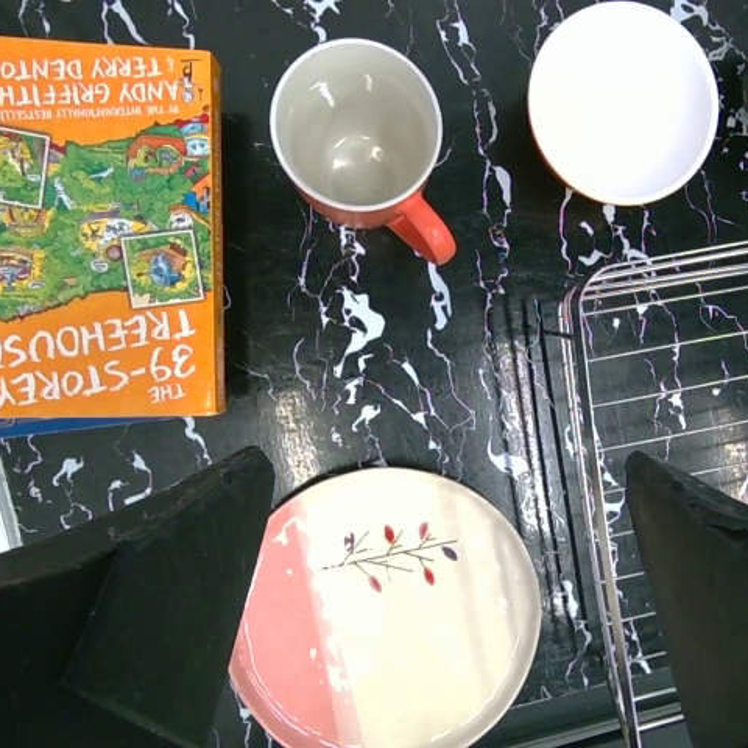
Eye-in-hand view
**Question:** Determine how far the end effector tips are from the pink-and-cream plate at x=388, y=635. Round it. Tell me briefly.
**Answer:** roughly 30 centimeters

**Question:** For this frame, decide whether the end effector is aligned with the orange-red mug at x=354, y=109 to within 3 centimeters. Yes or no?
**Answer:** no

**Question:** How far ahead of the fingertips, along the gripper's axis, is the orange-and-green paperback book at x=91, y=292? Round it. Tell me briefly.
**Answer:** Approx. 16 centimeters.

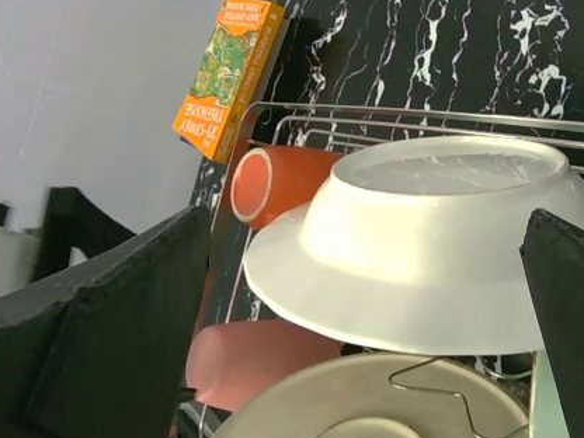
**Question:** Determine how far the end effector tips are from the white plate at x=336, y=420. Round it. Tell me briefly.
**Answer:** roughly 22 centimeters

**Question:** How far ahead of the fingertips, along the gripper's axis, is the pink cup at x=239, y=357? Round it. Tell me briefly.
**Answer:** Approx. 6 centimeters.

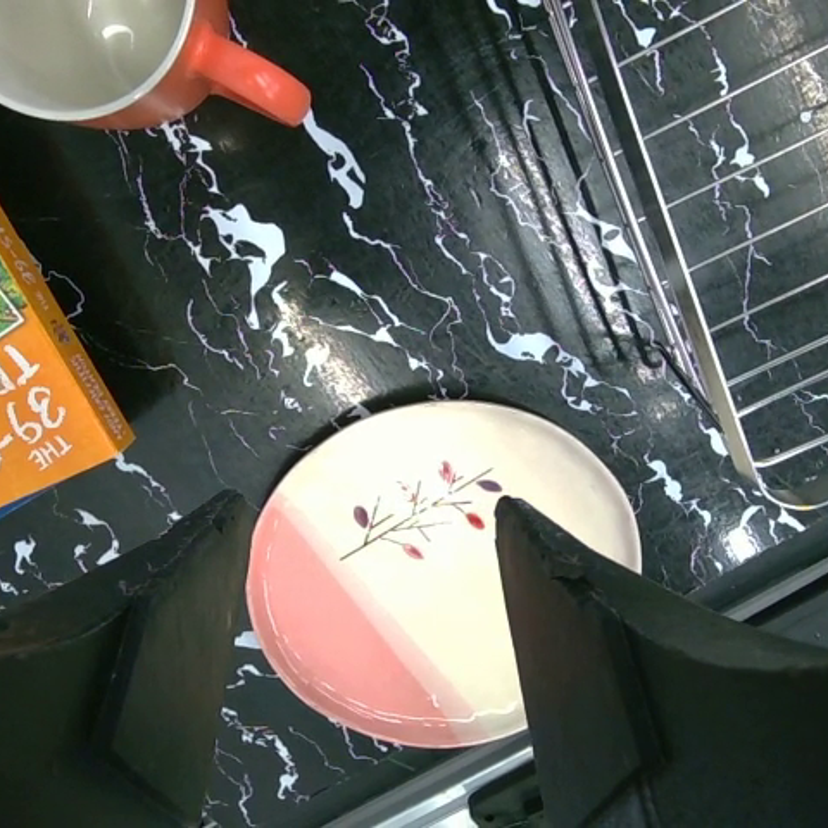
**Question:** Determine how far the end effector tips are from the pink-and-cream plate at x=375, y=595. Round it. Tell me briefly.
**Answer:** roughly 23 centimeters

**Question:** How far ahead of the fingertips, along the gripper's axis, is the orange-red mug at x=111, y=64? Round it. Tell me briefly.
**Answer:** Approx. 21 centimeters.

